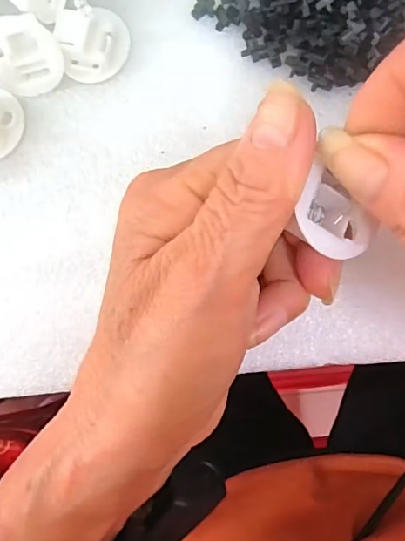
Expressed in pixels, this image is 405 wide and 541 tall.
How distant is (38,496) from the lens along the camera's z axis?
0.466 ft

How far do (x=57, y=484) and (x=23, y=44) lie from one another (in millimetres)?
173

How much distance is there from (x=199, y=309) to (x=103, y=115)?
127 mm

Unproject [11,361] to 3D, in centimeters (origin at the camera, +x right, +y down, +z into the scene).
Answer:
(-8.3, 3.9, 21.3)

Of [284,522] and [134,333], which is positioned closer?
[134,333]

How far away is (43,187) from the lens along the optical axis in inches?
8.54

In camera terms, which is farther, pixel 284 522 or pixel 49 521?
pixel 284 522

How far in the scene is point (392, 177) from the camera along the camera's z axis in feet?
0.41

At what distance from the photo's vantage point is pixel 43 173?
217 mm

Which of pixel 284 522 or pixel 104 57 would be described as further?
pixel 284 522

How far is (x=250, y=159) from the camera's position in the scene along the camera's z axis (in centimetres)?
13.4

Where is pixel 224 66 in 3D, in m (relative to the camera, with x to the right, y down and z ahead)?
(0.009, -0.087, 0.210)

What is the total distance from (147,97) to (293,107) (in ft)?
0.33

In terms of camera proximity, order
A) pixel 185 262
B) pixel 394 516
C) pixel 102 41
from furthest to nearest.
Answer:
pixel 394 516 > pixel 102 41 > pixel 185 262

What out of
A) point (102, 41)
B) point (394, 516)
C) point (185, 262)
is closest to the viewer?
point (185, 262)

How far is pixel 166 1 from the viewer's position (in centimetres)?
21.7

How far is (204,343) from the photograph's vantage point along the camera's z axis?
126mm

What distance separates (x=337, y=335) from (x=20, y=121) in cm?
16.6

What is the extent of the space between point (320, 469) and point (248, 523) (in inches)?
2.37

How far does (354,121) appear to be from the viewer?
132mm

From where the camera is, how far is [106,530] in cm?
15.6

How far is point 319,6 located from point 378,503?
10.48 inches

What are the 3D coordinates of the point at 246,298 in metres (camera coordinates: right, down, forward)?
(0.012, 0.008, 0.133)
